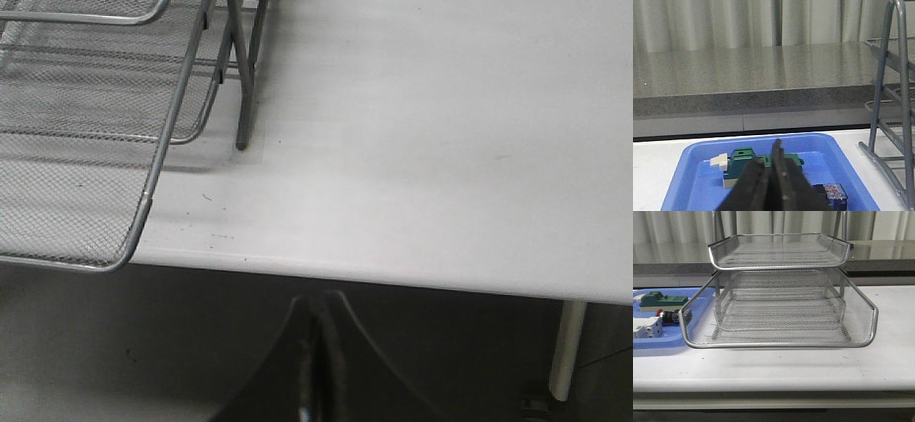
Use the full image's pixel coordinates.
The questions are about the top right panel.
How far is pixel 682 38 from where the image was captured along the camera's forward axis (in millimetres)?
1219

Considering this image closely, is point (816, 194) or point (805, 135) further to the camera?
point (805, 135)

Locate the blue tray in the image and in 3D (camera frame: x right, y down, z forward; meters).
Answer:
[700,183], at (-0.114, 0.120, 0.551)

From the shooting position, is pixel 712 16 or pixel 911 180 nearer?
pixel 911 180

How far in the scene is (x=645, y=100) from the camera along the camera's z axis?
69.4 cm

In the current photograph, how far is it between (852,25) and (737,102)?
693 mm

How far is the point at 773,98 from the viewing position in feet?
2.314

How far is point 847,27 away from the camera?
1.245 metres

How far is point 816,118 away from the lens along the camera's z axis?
726 mm

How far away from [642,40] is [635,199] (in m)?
0.822

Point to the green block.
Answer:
(747, 164)

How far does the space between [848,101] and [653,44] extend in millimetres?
771

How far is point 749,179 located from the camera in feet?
0.319

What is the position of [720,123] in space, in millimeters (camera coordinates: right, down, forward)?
(-109, 36, 722)

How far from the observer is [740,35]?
1228 mm

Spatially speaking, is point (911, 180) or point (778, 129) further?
point (778, 129)

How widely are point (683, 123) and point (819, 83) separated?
28.7cm

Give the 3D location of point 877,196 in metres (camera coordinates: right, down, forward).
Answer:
(0.144, 0.126, 0.503)

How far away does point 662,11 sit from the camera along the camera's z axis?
1.195 meters
